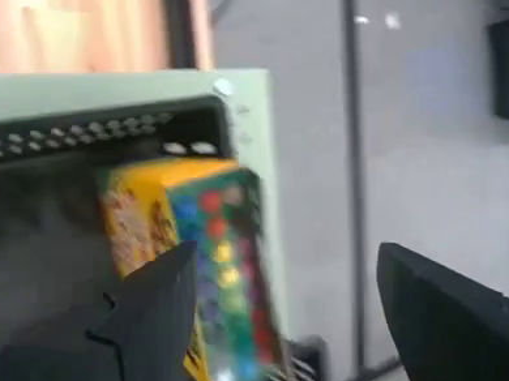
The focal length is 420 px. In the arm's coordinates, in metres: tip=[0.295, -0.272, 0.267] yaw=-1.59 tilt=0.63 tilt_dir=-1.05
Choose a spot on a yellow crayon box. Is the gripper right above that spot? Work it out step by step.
Yellow crayon box: pixel (218, 248)
Where the gripper would land: (242, 239)
Offset right in the picture ≈ -0.008 m
Offset up in the picture ≈ -0.002 m
Picture right, in the arm's axes = (cos(yaw), sin(yaw)) = (cos(-1.59), sin(-1.59)) = (-0.019, -1.000)
Picture up, in the arm's axes = (-sin(yaw), cos(yaw)) = (1.000, -0.019)
Move = offset right × picture right + offset up × picture up = -0.008 × (-0.019, -1.000) + (-0.002) × (1.000, -0.019) = (-0.002, 0.008) m
Goal = tip + move = (0.295, -0.272) + (-0.002, 0.008) = (0.293, -0.264) m
Length of the move = √((-0.002)² + 0.008²) = 0.008 m
Lined up (within 0.02 m)? 0.008 < 0.02, so yes
